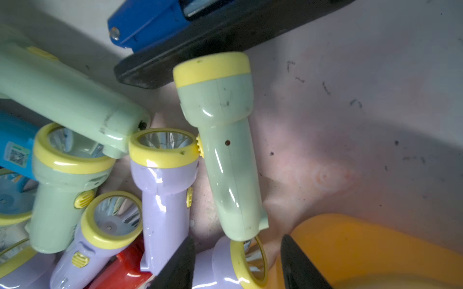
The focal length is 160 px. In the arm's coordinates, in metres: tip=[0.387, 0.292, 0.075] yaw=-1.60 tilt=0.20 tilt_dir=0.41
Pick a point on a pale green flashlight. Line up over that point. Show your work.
Pale green flashlight: at (225, 150)
Where the gripper would land: (235, 221)
Gap right in the image ≈ -0.006 m
Gap up in the image ≈ 0.047 m
Image right, in the arm's axes = (cos(yaw), sin(yaw)) = (cos(-1.60), sin(-1.60)) = (-0.029, -1.000)
Image up, in the arm's axes = (-sin(yaw), cos(yaw)) = (1.000, -0.029)
Move = gap right × image right + gap up × image up = -0.006 × (-0.029, -1.000) + 0.047 × (1.000, -0.029) = (0.047, 0.005) m
Target = tip + move = (0.387, 0.292) + (0.047, 0.005) = (0.434, 0.297) m
Length of the move = √(0.047² + 0.005²) = 0.047 m
Lined up before moving (within 0.02 m)? 0.047 ≥ 0.02, so no
